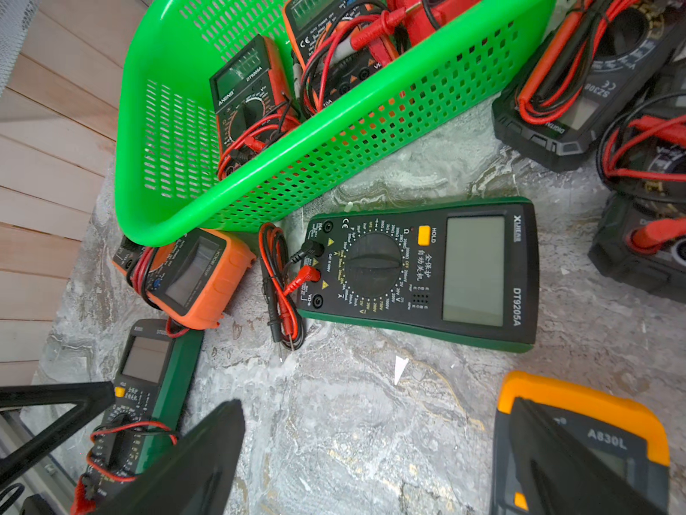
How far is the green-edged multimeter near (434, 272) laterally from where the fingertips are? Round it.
Right: 3 cm.
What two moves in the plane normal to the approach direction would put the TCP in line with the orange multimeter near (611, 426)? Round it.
Right: 11 cm, then down: 4 cm.
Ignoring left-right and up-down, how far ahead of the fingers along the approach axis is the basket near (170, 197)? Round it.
19 cm.
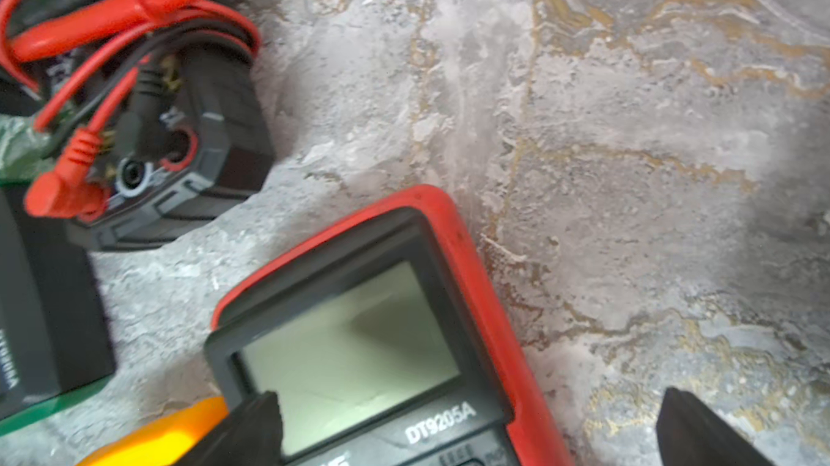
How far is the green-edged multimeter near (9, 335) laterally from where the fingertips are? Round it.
Left: 17 cm.
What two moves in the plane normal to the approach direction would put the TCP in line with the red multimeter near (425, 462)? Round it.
Left: 1 cm, then down: 3 cm.
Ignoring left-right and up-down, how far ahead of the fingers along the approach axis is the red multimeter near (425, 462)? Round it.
1 cm.
